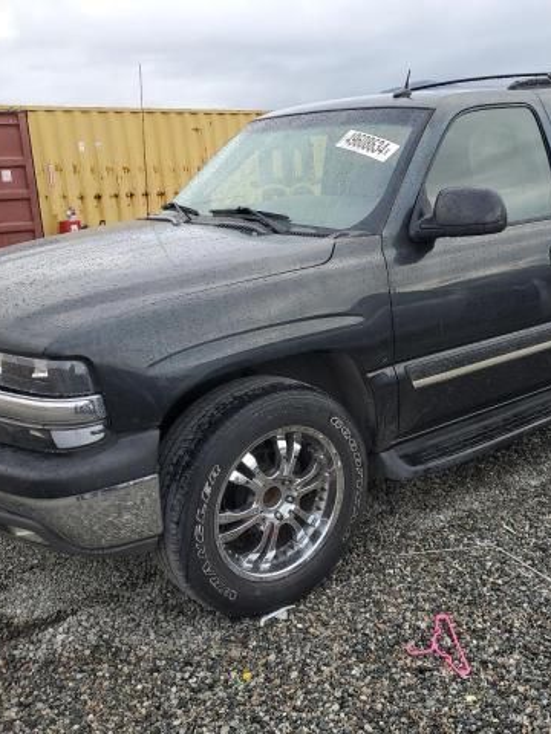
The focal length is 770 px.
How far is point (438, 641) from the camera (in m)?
2.676
